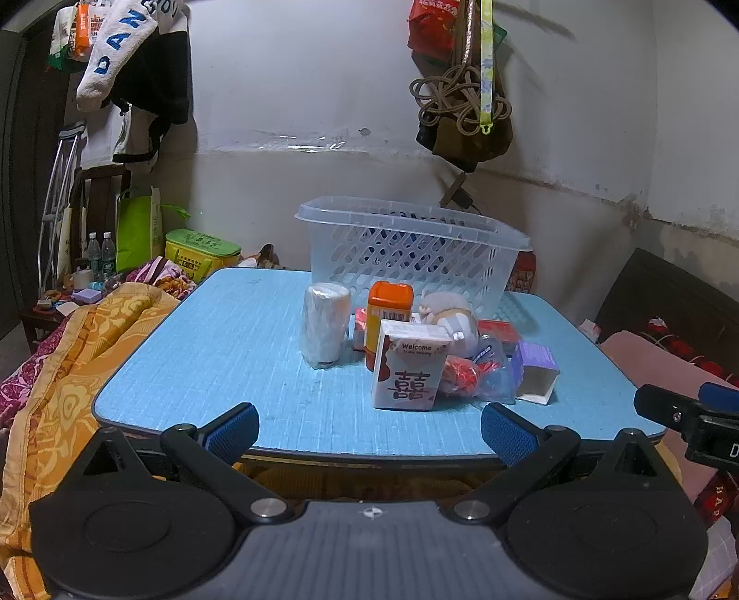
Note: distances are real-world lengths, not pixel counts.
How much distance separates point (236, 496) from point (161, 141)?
1.436 m

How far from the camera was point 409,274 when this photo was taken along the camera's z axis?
0.396m

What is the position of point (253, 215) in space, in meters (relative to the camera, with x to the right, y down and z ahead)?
(-0.414, -0.403, 1.152)

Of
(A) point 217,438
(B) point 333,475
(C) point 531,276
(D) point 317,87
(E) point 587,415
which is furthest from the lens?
(C) point 531,276

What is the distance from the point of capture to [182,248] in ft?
3.397

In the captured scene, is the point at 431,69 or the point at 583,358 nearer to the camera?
the point at 583,358

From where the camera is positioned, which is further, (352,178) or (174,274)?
(352,178)

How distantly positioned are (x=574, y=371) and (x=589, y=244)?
1087mm

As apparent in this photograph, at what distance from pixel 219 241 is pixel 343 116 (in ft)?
2.062

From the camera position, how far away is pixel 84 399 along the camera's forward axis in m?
0.437

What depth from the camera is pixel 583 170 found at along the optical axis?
102.7 cm

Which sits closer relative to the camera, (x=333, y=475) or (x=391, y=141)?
(x=333, y=475)

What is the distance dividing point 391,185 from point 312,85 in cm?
46.0

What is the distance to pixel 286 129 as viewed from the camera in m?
1.020

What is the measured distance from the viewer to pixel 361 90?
37.85 inches

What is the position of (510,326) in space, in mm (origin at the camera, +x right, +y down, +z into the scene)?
(172, -1, 394)

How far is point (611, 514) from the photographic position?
47 mm

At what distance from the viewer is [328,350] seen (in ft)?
1.028

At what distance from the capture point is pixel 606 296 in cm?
122.7

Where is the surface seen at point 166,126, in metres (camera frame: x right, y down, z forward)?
(-0.715, -0.712, 0.912)

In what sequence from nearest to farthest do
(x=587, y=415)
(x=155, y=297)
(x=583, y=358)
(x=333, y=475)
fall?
1. (x=333, y=475)
2. (x=587, y=415)
3. (x=583, y=358)
4. (x=155, y=297)

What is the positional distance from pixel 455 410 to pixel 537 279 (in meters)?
1.147

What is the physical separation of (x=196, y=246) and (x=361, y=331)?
0.968 meters
